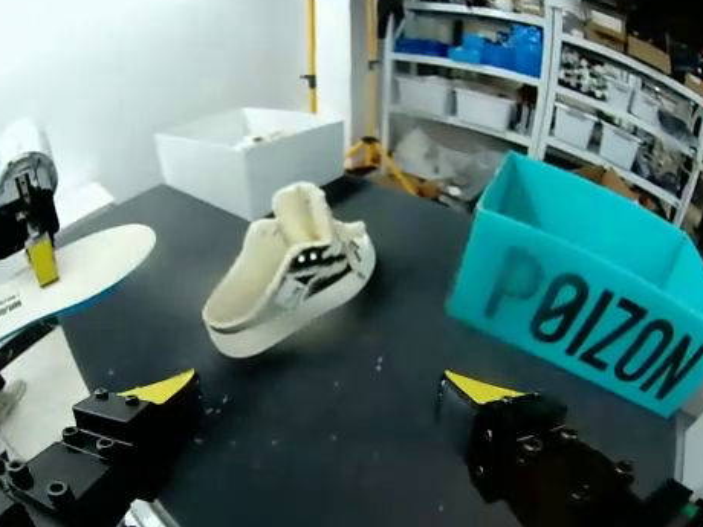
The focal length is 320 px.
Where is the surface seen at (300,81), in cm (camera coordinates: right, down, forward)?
(-32.3, -122.9, 191.8)

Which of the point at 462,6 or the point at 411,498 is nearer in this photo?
the point at 411,498

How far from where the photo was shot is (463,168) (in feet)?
6.54

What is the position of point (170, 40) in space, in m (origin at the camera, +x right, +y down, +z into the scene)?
(-0.866, -1.121, 1.132)

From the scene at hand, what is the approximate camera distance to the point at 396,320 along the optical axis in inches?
15.63

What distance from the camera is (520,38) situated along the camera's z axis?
1.47m

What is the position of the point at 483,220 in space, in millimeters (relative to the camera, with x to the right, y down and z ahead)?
(138, -44, 317)

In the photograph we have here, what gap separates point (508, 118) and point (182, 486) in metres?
2.35

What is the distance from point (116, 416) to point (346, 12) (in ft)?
8.19

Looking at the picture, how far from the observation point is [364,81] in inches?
86.55

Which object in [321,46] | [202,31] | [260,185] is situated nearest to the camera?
[260,185]

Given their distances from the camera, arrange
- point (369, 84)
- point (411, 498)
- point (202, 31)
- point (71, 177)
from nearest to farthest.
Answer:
point (411, 498)
point (71, 177)
point (202, 31)
point (369, 84)

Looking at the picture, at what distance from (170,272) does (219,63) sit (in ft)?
5.03

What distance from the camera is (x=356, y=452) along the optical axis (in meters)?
0.26

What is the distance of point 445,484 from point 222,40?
196.6 centimetres

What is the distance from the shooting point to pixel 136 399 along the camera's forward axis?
0.07 metres

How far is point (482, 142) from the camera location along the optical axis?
218.2 centimetres

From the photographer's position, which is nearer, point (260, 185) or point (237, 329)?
point (237, 329)

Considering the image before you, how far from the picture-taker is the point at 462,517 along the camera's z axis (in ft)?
0.68

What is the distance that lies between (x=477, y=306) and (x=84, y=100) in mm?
1650

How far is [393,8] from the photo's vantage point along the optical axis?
1677 mm

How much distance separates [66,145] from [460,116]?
2.35m
